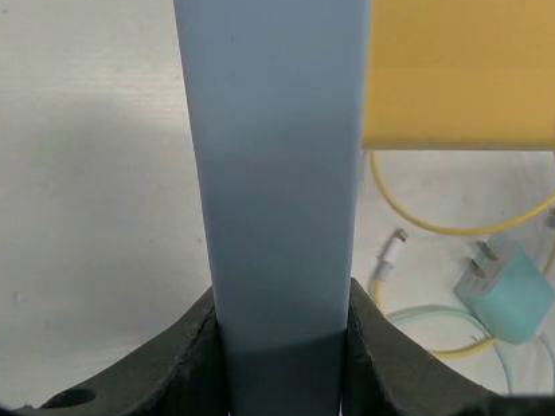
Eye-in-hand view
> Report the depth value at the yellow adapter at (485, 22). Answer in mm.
86 mm
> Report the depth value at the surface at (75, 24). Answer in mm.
211 mm
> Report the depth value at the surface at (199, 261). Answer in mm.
233 mm
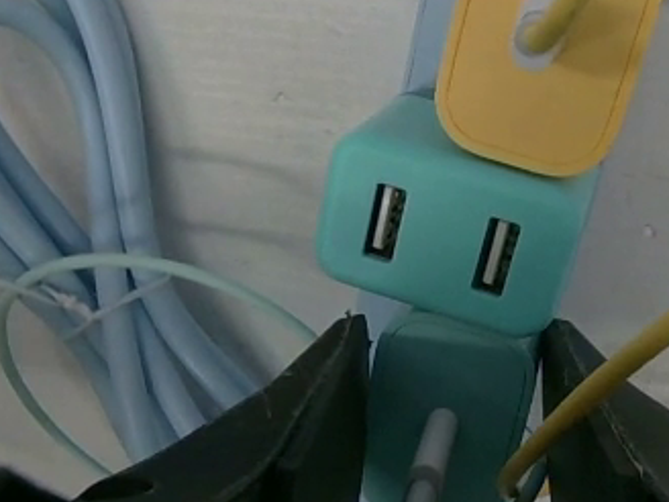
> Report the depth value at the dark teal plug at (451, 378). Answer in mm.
131 mm
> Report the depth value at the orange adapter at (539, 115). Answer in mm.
112 mm
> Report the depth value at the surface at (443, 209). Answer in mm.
119 mm
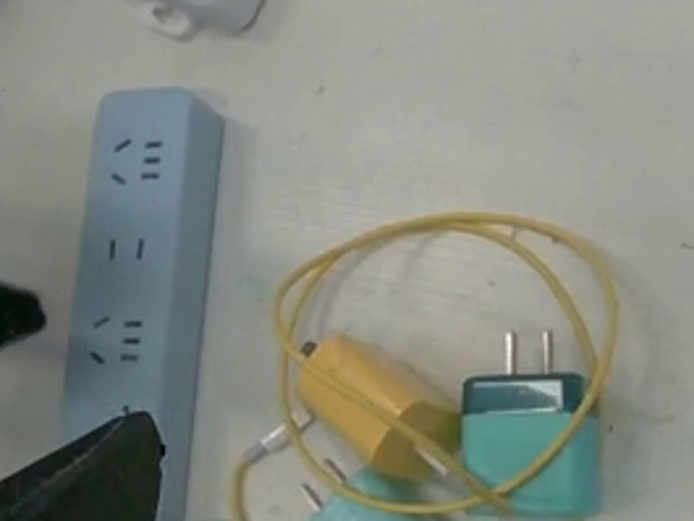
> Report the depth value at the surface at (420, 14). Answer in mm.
398 mm
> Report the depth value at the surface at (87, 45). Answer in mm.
468 mm
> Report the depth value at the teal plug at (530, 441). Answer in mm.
315 mm
